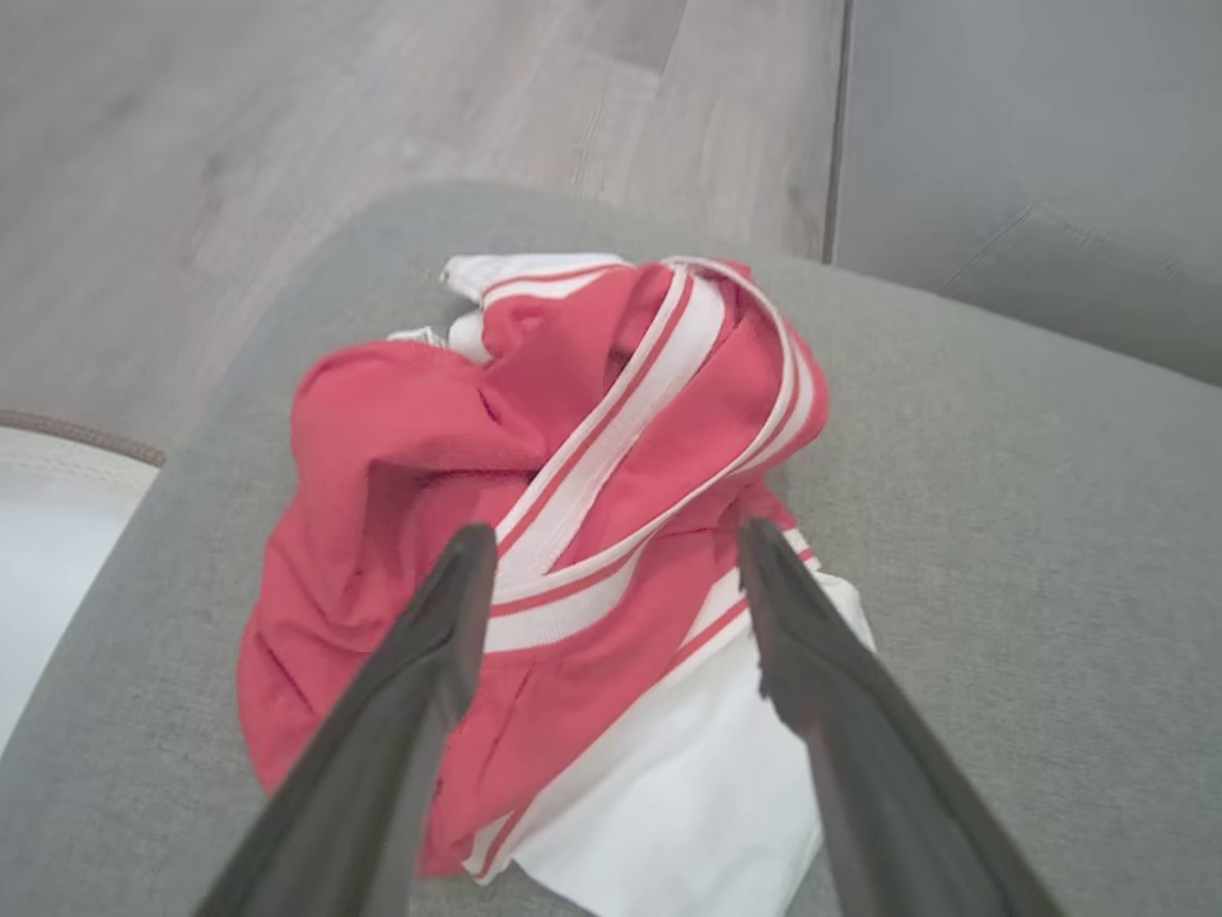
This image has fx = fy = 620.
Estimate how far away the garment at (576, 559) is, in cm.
19.3
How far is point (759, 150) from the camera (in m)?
0.938
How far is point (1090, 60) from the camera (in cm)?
50.5
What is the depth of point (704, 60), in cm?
101.7
